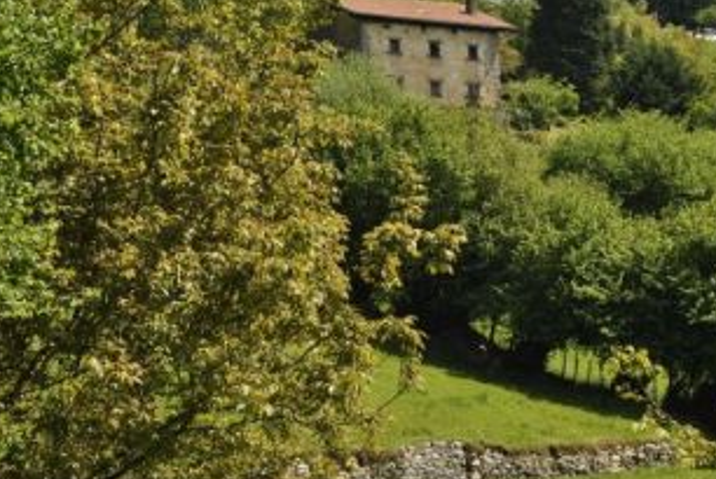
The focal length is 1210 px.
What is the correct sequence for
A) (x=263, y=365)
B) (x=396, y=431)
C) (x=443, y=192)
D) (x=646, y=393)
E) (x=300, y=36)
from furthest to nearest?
(x=443, y=192) → (x=396, y=431) → (x=300, y=36) → (x=263, y=365) → (x=646, y=393)

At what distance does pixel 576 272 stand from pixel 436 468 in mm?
18838

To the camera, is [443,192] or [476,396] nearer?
[476,396]

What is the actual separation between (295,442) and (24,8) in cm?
665

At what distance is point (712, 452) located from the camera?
11.1 m

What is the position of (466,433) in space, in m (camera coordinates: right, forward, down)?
(4.67, 51.61, 8.29)

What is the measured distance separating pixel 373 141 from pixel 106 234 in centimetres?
5591

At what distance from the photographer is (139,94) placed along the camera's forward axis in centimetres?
1623

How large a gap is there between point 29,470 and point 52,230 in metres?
3.02

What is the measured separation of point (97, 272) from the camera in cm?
1596

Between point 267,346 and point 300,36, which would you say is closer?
point 267,346

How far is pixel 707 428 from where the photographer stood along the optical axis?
6377 centimetres

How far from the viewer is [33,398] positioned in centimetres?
1545

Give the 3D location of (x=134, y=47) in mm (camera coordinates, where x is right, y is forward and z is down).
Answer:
(-3158, 17555, -2739)

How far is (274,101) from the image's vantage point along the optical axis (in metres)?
16.3

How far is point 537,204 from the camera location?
6946cm

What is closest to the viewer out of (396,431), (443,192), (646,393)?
(646,393)

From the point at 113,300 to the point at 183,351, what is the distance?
1420 mm

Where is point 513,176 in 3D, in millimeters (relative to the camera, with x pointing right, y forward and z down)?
(9235, 71099, -3747)

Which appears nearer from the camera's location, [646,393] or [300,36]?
[646,393]

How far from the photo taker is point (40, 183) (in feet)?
53.1

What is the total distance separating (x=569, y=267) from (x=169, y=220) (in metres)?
51.6

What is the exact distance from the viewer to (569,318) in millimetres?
64498
